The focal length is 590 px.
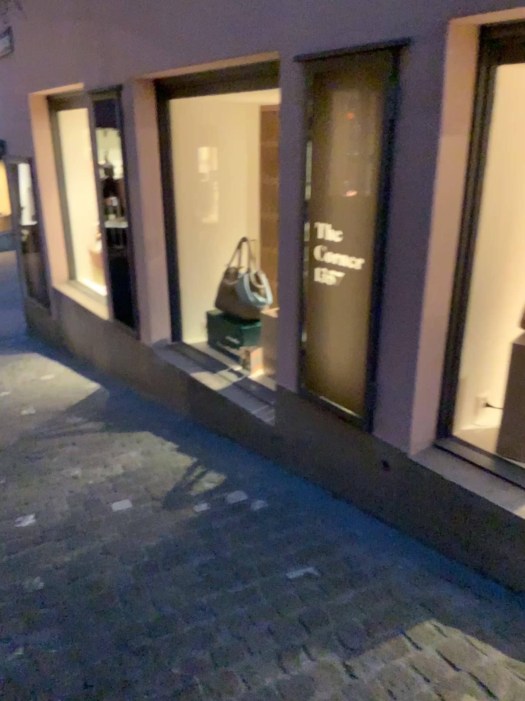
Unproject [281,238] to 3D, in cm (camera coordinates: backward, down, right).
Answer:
(-259, -46, 9)

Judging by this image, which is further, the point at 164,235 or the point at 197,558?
the point at 164,235

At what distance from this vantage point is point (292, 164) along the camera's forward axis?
2426 mm

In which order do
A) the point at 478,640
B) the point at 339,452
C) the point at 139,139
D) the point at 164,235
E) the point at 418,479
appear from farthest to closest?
the point at 164,235, the point at 139,139, the point at 339,452, the point at 418,479, the point at 478,640

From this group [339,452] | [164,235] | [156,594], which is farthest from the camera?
[164,235]

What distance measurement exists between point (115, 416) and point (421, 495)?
2.31 meters

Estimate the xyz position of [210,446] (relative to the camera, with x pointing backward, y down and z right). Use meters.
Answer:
(-3.32, 0.59, -0.29)

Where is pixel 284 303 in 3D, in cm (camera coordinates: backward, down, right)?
(-268, -18, 11)

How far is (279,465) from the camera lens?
297cm

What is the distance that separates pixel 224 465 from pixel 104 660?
134cm

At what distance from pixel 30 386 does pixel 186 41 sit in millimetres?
3029

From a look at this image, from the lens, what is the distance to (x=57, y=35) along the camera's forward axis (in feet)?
13.4

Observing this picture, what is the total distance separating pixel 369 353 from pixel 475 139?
852mm

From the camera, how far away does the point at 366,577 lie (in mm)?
2053

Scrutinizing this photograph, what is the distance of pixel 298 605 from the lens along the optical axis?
1.93m

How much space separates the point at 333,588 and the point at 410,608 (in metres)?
0.26

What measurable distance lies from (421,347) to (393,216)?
0.49m

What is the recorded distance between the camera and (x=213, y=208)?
13.7ft

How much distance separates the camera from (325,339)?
2479mm

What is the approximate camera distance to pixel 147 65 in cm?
331

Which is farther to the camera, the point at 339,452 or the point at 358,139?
the point at 339,452

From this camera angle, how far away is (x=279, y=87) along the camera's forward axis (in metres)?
2.41

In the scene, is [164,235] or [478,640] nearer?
[478,640]
